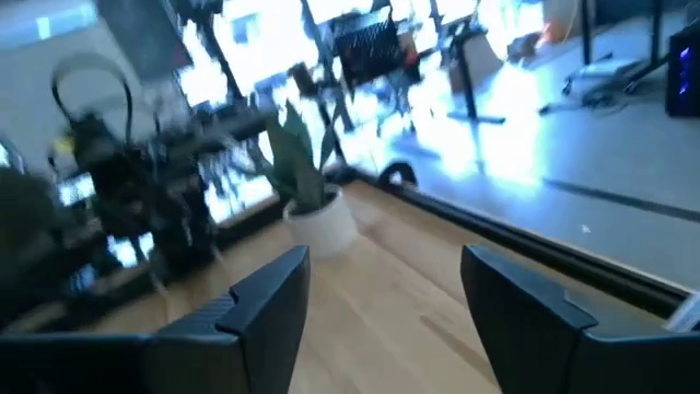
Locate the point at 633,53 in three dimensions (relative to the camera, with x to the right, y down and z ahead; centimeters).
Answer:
(238.9, -124.5, 302.8)

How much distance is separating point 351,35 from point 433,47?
2.637ft

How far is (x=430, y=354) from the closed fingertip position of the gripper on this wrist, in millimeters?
270

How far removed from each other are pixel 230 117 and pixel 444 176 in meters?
1.743

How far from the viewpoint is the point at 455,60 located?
135.15 inches

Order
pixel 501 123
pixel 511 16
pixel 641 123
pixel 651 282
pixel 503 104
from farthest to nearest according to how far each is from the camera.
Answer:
pixel 511 16 → pixel 503 104 → pixel 501 123 → pixel 641 123 → pixel 651 282

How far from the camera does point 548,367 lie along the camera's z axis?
6.6 centimetres

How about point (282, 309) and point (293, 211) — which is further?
point (293, 211)

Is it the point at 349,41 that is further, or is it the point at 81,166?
the point at 349,41

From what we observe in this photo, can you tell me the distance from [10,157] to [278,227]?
5.848 feet

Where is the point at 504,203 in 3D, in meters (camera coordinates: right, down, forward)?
(0.841, 0.033, 2.015)

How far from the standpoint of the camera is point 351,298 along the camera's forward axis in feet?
1.459

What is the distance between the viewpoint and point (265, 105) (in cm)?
109.9

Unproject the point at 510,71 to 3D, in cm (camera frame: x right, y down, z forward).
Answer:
(176.8, -144.9, 406.9)

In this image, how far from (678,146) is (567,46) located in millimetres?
2594

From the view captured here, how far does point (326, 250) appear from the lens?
535 mm

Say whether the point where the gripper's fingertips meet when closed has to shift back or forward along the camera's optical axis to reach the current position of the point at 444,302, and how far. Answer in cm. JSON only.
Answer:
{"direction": "forward", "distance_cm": 27.8}

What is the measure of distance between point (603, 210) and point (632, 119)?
1.089 metres

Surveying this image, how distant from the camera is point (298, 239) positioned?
541 millimetres

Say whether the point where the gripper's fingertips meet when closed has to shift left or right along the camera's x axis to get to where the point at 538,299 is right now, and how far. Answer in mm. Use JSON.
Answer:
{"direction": "right", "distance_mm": 26}

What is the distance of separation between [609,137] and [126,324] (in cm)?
266.4

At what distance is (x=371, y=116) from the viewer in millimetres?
3477

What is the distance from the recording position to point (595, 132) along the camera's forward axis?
7.730 ft

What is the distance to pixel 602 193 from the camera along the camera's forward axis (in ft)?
5.981

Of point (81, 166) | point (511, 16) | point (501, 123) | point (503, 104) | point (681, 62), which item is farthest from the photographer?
point (511, 16)

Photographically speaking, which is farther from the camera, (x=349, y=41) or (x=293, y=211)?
(x=349, y=41)

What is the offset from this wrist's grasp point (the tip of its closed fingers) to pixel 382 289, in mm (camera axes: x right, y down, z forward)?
(21, 96, 330)
